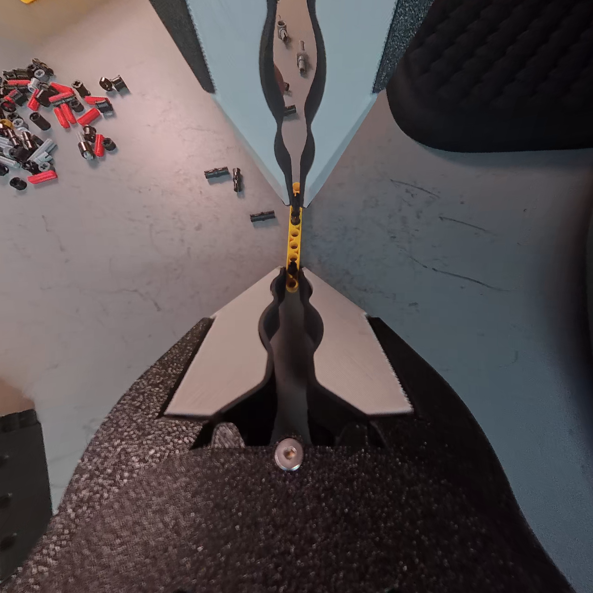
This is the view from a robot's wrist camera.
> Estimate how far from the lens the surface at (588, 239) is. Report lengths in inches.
Roughly 6.0 inches.
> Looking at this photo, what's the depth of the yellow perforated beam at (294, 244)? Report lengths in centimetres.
Approximately 15.5 centimetres.
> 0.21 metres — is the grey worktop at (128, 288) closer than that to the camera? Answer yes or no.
Yes.
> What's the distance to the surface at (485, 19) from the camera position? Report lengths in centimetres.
Looks like 17.7 centimetres.
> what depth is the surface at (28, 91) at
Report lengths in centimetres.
That's 18.5 centimetres.
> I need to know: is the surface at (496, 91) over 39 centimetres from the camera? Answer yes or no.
No.
